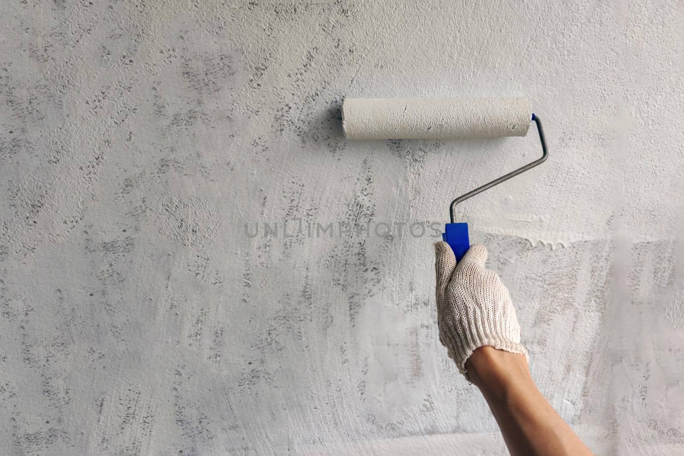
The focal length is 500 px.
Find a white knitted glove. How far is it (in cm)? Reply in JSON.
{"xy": [473, 305], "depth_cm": 59.0}
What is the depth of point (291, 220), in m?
0.68
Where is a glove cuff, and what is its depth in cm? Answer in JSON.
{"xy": [477, 342], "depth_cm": 57.8}
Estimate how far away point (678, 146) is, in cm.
68.4
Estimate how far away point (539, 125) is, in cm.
64.1
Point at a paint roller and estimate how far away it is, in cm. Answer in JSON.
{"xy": [444, 128], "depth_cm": 61.5}
